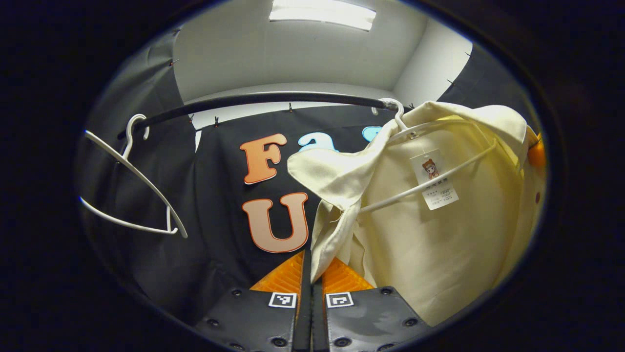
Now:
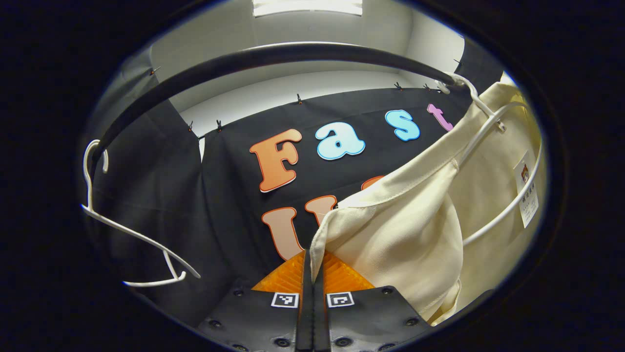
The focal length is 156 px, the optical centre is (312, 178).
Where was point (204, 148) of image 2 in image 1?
[199, 140]
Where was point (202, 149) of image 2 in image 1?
[198, 141]
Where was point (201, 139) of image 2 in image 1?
[198, 131]
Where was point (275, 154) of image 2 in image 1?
[261, 153]
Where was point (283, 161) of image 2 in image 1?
[267, 160]
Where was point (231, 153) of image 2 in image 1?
[223, 147]
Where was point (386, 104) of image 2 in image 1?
[366, 121]
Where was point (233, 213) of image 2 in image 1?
[217, 200]
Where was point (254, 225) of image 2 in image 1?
[234, 211]
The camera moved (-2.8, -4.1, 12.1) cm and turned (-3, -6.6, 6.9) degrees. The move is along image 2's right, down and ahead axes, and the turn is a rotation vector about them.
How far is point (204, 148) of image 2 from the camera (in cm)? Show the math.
In image 1: (199, 140)
Lens distortion: too large to triangulate
Depth ≈ 84.0 cm
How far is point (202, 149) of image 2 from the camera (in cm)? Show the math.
In image 1: (198, 141)
Lens distortion: too large to triangulate
Depth ≈ 86.6 cm
